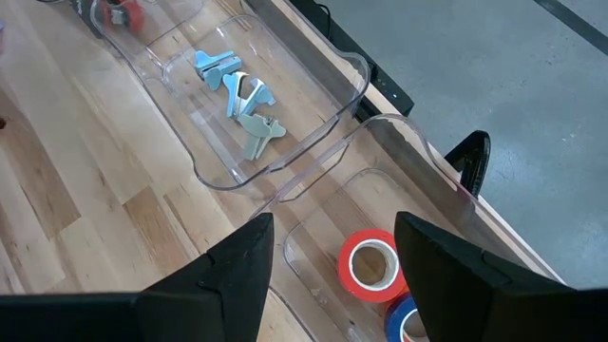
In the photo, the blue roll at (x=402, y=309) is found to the right of the gripper.
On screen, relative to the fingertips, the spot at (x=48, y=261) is lower.
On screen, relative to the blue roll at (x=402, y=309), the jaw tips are higher.
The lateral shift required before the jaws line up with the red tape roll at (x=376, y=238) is 5 centimetres right.
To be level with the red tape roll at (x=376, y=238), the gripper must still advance 13 centimetres.
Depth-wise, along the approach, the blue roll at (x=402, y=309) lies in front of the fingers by 10 centimetres.
